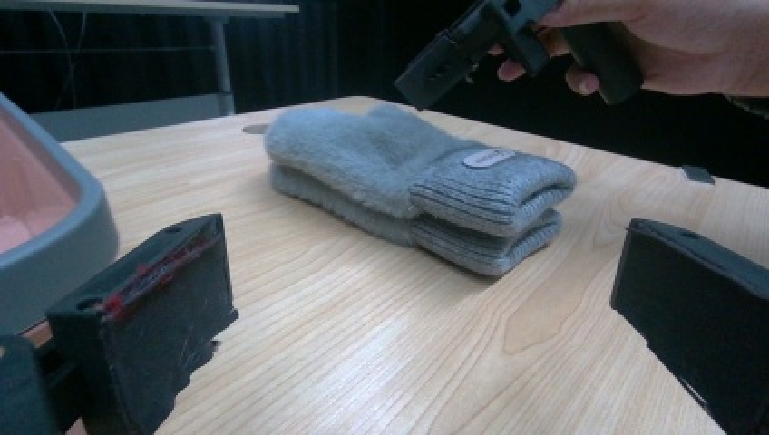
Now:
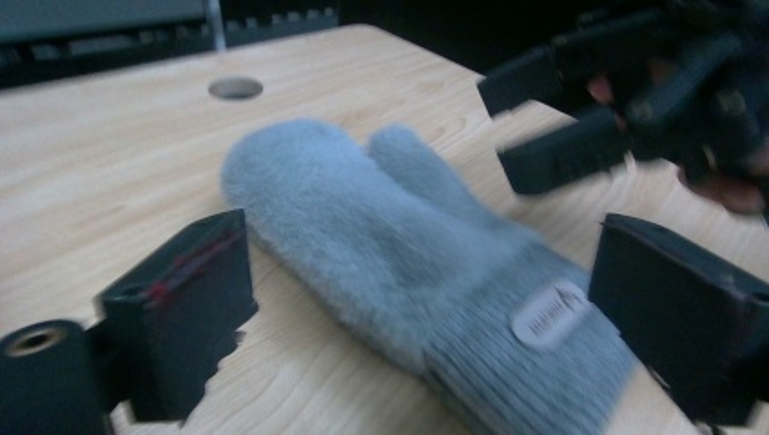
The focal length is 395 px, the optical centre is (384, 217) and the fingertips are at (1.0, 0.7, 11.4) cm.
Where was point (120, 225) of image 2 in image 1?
[187, 190]
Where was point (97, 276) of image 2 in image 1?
[172, 213]
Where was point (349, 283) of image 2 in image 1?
[358, 169]
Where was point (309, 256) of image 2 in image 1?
[329, 160]
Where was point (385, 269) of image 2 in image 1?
[381, 161]
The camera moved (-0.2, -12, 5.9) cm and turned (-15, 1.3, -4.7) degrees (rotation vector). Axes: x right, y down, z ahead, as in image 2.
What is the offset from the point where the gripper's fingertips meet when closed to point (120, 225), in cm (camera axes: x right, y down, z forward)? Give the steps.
In image 1: (187, 190)
Lens distortion: small
Without the rotation = (187, 190) rotated by (15, -1.3, 4.7) degrees = (171, 63)
Disparity in y = 63 − 225 = -162 px
Pixels from centre = 63 − 217 = -154 px
Depth = (focal length × move down − pixels from centre × move ahead) ÷ disparity = (395 × (-12) − (-154) × 5.9) ÷ (-162) = (-4740 − (-908.6)) ÷ (-162) = -3831.4 ÷ (-162) = 23.7 cm
Right of the camera = (x − centre x) × depth ÷ focal length = (120 − 384) × 23.7 ÷ 395 = -15.8 cm
Down from the camera = (y − centre y) × depth ÷ focal length = (225 − 217) × 23.7 ÷ 395 = 0.5 cm
From the fingertips = (right, down, depth) − fingertips = (-15.8, 0.5, 23.7) − (1.0, 0.7, 11.4) = (-16.8, -0.2, 12.3) cm
Between the fingers? no
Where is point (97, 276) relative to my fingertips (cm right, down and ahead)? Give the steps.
In image 1: (172, 213)
Lens distortion: small
Without the rotation = (172, 213) rotated by (15, -1.3, 4.7) degrees = (156, 87)
Disparity in y = 87 − 276 = -189 px
Pixels from centre = 87 − 217 = -130 px
Depth = (focal length × move down − pixels from centre × move ahead) ÷ disparity = (395 × (-12) − (-130) × 5.9) ÷ (-189) = (-4740 − (-767)) ÷ (-189) = -3973 ÷ (-189) = 21.0 cm
Right of the camera ≈ -15.5 cm
Down from the camera ≈ 3.1 cm
From the fingertips = (right, down, depth) − fingertips = (-15.5, 3.1, 21.0) − (1.0, 0.7, 11.4) = (-16.5, 2.4, 9.6) cm
Between the fingers? no
